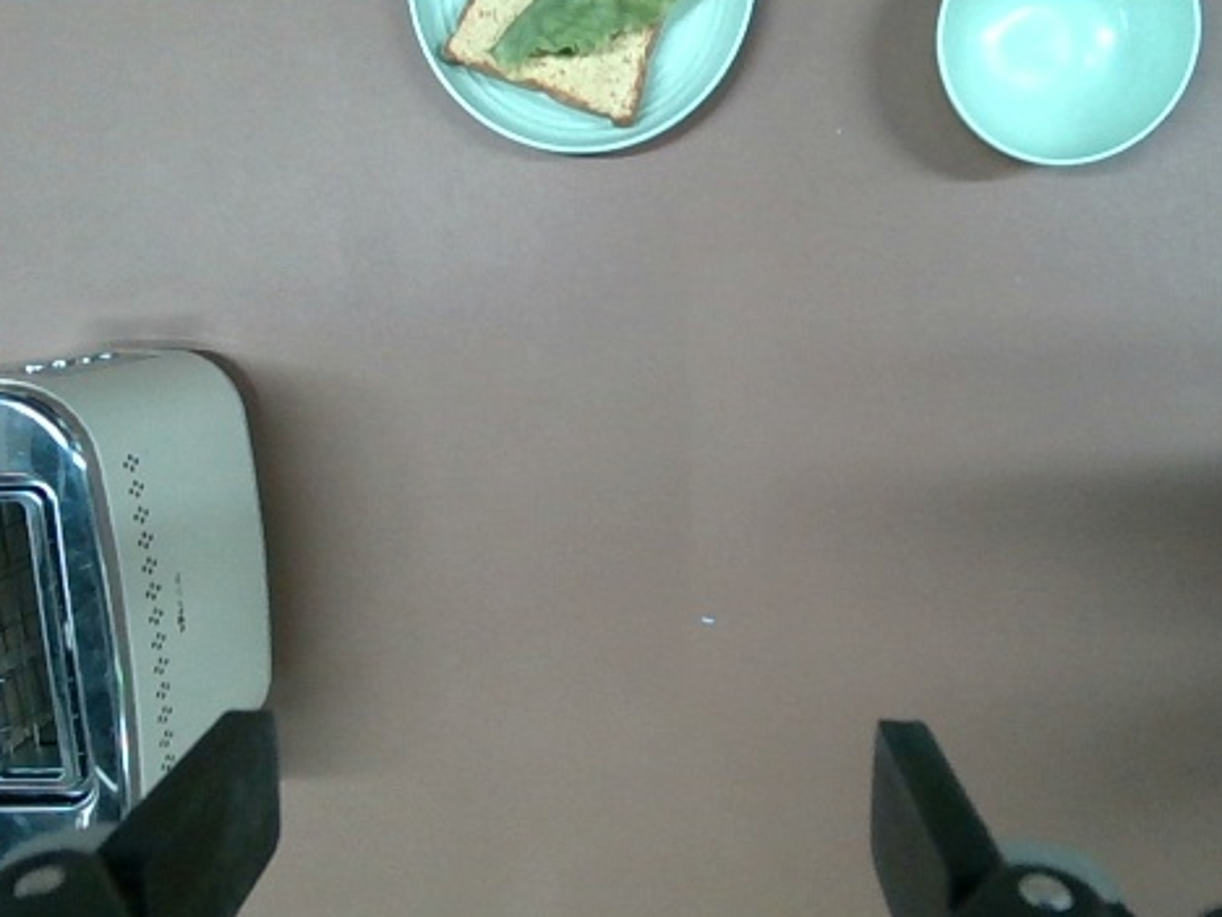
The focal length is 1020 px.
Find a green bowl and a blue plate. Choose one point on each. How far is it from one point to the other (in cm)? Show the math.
Green bowl: pixel (1069, 14), depth ≈ 56.3 cm
Blue plate: pixel (703, 30), depth ≈ 58.2 cm
Gap in the image plane ≈ 20.4 cm
Depth gap = 58.2 - 56.3 = 1.9 cm
Distance = sqrt(gap in the image plane^2 + depth gap^2) = sqrt(20.4^2 + 1.9^2) = 20.5 cm
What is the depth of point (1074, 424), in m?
0.61
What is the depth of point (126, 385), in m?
0.53
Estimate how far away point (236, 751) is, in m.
0.14
